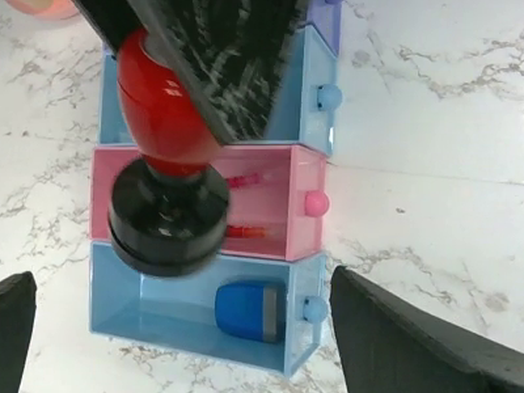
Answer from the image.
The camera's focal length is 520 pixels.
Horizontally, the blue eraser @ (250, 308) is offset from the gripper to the right.
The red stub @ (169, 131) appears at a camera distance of 128 mm.
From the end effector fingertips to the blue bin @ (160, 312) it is 315 mm.
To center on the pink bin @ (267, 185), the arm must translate right.
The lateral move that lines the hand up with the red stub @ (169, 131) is 3 mm to the left.
